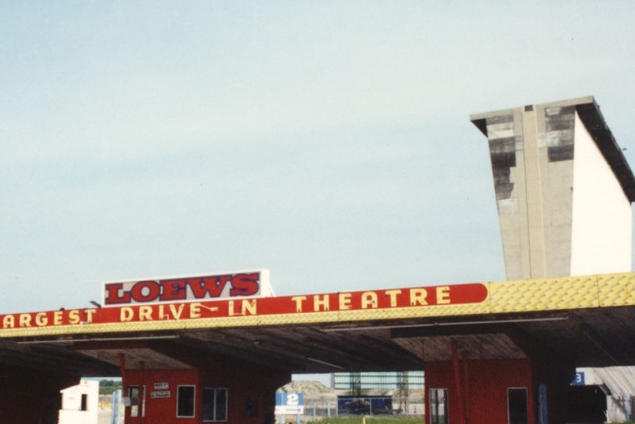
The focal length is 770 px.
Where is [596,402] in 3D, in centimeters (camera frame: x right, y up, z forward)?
(1292, -882, 3612)

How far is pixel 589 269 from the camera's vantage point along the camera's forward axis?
47.3 meters

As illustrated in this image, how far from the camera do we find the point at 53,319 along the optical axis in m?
23.5

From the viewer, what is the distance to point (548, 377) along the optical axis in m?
23.9

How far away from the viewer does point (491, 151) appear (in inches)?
1898

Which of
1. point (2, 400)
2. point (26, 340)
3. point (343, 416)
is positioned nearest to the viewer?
point (26, 340)

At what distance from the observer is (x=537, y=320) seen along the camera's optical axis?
18391mm

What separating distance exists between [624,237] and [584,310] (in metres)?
47.6

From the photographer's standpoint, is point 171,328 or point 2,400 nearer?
point 171,328

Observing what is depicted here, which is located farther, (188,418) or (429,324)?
(188,418)

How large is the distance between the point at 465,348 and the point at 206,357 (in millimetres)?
9915

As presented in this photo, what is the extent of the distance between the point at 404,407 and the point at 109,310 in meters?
58.7

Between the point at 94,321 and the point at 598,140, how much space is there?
3785 centimetres

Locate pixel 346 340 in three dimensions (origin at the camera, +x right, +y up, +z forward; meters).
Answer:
(0.88, -3.95, 23.65)

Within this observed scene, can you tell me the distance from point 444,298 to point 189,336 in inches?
360

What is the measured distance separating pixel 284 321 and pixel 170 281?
9.57 m

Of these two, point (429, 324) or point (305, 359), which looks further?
point (305, 359)

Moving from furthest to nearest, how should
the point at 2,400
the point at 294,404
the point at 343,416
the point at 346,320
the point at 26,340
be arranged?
the point at 343,416, the point at 294,404, the point at 2,400, the point at 26,340, the point at 346,320

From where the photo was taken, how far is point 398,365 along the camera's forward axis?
30.5 meters

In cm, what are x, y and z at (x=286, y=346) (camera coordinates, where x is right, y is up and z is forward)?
(-101, -444, 2534)

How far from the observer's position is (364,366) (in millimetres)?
31240

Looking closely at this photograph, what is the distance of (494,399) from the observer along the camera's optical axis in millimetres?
21832

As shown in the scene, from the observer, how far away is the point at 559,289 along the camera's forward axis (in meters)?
17.1
